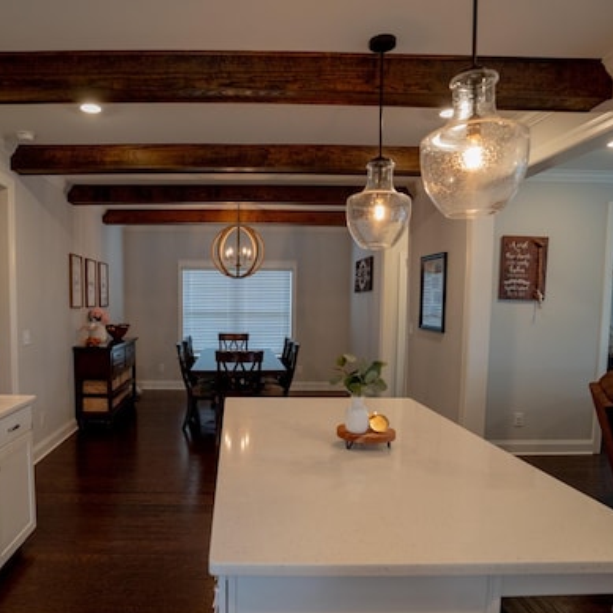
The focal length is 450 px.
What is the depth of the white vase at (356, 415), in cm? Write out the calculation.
Opposite edges: (356, 396), (355, 434)
Physical size ~ 15.4 cm
Size in pixels = sqrt((356 - 355)**2 + (434 - 396)**2) = 38 px
Depth = focal length * physical size / size in pixels = 450 * 15.4 / 38 = 182.4 cm
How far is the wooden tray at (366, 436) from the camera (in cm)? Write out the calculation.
Opposite edges: (336, 433), (395, 438)
Physical size ~ 23.3 cm
Size in pixels = sqrt((395 - 336)**2 + (438 - 433)**2) = 59 px
Depth = focal length * physical size / size in pixels = 450 * 23.3 / 59 = 177.7 cm
